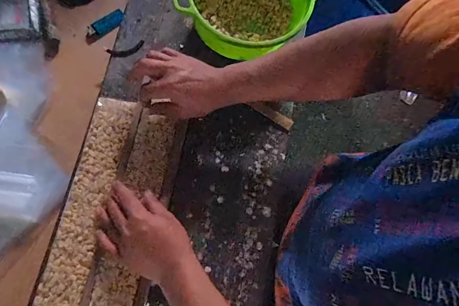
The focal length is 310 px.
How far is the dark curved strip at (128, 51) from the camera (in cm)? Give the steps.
Edges: (106, 52), (144, 42)
Real span ≈ 7.4 cm
Apparent span = √((144 - 106)² + (52 - 42)²) = 39 px
Depth = focal length × real span / apparent span = 310 × 7.4 / 39 = 58.8 cm
